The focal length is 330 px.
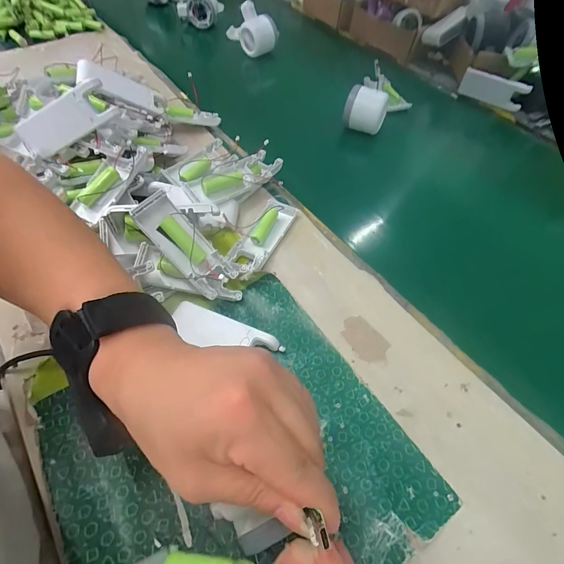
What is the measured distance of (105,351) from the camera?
16.7 cm

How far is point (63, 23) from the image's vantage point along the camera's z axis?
0.69 m

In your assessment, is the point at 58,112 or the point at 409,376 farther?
the point at 58,112

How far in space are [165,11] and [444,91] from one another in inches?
27.98

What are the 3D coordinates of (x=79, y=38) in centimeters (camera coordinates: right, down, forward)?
(-41.5, -49.9, 68.4)

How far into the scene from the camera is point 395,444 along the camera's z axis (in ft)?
0.87

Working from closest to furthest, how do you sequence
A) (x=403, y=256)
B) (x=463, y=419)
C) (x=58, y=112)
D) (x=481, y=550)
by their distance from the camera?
(x=481, y=550) < (x=463, y=419) < (x=58, y=112) < (x=403, y=256)

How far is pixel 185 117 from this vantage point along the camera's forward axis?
0.48 m

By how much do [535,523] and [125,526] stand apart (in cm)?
29.1

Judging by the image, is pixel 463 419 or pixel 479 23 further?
pixel 479 23

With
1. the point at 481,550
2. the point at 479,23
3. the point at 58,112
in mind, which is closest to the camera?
the point at 481,550

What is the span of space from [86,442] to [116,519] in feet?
0.21

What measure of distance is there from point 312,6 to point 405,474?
1.00 m

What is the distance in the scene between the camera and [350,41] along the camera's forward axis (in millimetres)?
736

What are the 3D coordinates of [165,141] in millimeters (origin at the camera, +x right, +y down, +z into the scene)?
(-148, -179, 426)

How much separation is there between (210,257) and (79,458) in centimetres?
19.2

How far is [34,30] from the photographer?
0.65 meters

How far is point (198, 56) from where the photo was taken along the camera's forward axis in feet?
2.90

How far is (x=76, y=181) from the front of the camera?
370mm

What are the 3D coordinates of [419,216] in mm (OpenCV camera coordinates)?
(365, -175, 883)

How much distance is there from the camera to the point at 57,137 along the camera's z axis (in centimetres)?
35.4

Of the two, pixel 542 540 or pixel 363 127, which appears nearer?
pixel 542 540

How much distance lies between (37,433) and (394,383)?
0.967ft
